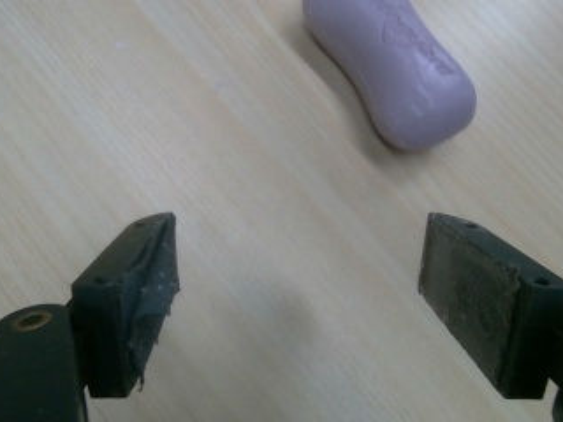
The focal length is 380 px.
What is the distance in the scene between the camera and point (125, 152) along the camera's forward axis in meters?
0.143

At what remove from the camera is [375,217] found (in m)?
0.163

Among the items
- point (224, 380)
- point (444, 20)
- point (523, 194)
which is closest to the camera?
point (224, 380)

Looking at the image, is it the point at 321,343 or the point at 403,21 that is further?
the point at 403,21

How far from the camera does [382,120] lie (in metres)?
0.174

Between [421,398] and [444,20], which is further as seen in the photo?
[444,20]

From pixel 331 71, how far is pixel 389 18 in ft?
0.108

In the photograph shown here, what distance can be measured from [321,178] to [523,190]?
0.345ft

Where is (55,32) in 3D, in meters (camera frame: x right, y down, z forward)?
(-0.092, -0.073, 0.151)

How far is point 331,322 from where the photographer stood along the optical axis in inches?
5.65

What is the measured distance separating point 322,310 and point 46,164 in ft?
0.374

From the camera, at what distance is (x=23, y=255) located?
0.122m

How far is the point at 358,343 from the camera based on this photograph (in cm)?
14.4

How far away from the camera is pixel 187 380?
0.125 metres

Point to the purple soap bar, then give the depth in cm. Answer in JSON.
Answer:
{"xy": [393, 67], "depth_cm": 16.8}

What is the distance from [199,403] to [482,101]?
0.196 meters

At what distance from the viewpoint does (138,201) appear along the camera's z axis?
139mm

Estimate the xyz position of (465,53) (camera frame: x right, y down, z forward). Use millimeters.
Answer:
(100, -86, 213)
